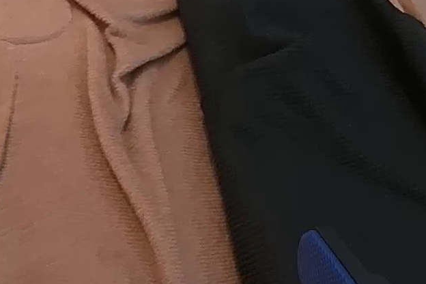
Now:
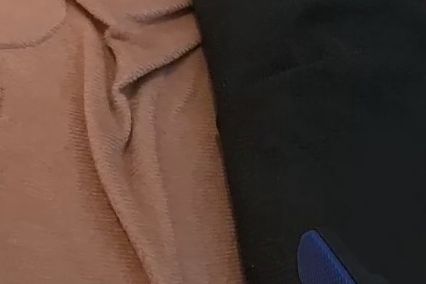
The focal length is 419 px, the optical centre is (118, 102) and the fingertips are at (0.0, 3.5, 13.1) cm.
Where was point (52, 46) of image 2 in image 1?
[60, 41]
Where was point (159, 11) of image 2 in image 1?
[152, 13]
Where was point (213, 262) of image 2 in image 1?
[205, 226]
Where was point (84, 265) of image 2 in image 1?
[91, 226]
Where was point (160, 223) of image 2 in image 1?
[156, 187]
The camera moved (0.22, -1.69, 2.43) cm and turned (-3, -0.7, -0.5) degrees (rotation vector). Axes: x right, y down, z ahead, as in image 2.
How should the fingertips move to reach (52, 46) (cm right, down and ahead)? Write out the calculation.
In image 1: (60, 41)
Lens distortion: small
With the camera's turn undone = (60, 41) rotated by (3, 0.7, 0.5) degrees = (65, 18)
Disparity in y = 18 − 46 = -28 px
Pixels from centre = 18 − 102 = -84 px
Depth = (focal length × move down − pixels from centre × move ahead) ÷ disparity = (419 × (-1.69) − (-84) × 2.43) ÷ (-28) = (-708.11 − (-204.12)) ÷ (-28) = -503.99 ÷ (-28) = 18.0 cm
Right of the camera = (x − centre x) × depth ÷ focal length = (52 − 118) × 18.0 ÷ 419 = -2.8 cm
Down from the camera = (y − centre y) × depth ÷ focal length = (46 − 102) × 18.0 ÷ 419 = -2.4 cm
Offset = (right, down, depth) − fingertips = (-2.8, -2.4, 18.0) − (0.0, 3.5, 13.1) = (-2.8, -5.9, 4.9) cm
Would the fingertips close on that exact spot? no
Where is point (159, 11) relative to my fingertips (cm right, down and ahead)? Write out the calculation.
In image 1: (152, 13)
Lens distortion: small
With the camera's turn undone = (152, 13) rotated by (3, 0.7, 0.5) degrees = (159, -10)
Disparity in y = -10 − 11 = -21 px
Pixels from centre = -10 − 102 = -112 px
Depth = (focal length × move down − pixels from centre × move ahead) ÷ disparity = (419 × (-1.69) − (-112) × 2.43) ÷ (-21) = (-708.11 − (-272.16)) ÷ (-21) = -435.95 ÷ (-21) = 20.8 cm
Right of the camera = (x − centre x) × depth ÷ focal length = (159 − 118) × 20.8 ÷ 419 = 2.0 cm
Down from the camera = (y − centre y) × depth ÷ focal length = (11 − 102) × 20.8 ÷ 419 = -4.5 cm
Offset = (right, down, depth) − fingertips = (2.0, -4.5, 20.8) − (0.0, 3.5, 13.1) = (2.0, -8.0, 7.7) cm
Would the fingertips close on that exact spot? no
